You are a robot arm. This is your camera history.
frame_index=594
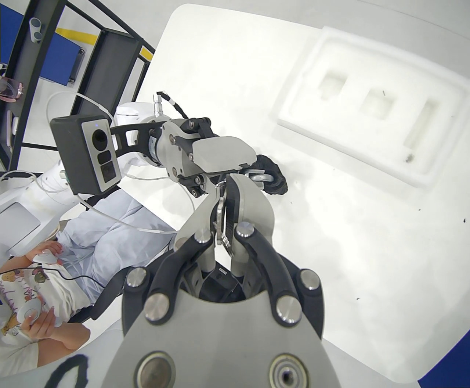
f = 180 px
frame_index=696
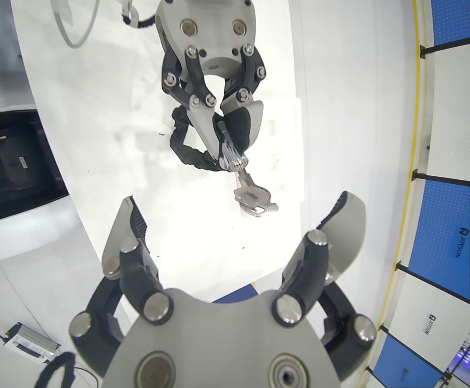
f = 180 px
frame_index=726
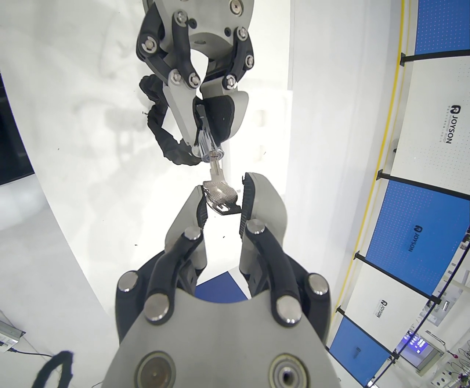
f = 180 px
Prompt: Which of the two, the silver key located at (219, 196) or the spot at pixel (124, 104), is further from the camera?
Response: the spot at pixel (124, 104)

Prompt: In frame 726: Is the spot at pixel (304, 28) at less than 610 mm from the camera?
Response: no

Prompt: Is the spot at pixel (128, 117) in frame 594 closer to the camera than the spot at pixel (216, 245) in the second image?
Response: yes

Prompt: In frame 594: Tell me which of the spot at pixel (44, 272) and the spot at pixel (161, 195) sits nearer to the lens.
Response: the spot at pixel (161, 195)

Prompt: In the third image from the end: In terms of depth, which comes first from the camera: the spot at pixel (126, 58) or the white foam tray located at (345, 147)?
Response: the white foam tray located at (345, 147)

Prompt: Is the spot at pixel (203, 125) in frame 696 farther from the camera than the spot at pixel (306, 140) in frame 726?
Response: no

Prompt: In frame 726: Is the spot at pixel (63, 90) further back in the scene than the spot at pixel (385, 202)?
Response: no

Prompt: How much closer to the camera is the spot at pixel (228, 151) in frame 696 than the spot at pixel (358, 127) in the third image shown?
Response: 1661 mm

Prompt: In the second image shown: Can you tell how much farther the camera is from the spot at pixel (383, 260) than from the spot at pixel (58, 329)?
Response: 1345 mm

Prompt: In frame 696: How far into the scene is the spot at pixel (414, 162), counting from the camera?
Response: 2102 mm

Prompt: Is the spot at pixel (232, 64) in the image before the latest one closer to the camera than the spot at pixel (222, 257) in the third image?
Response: yes

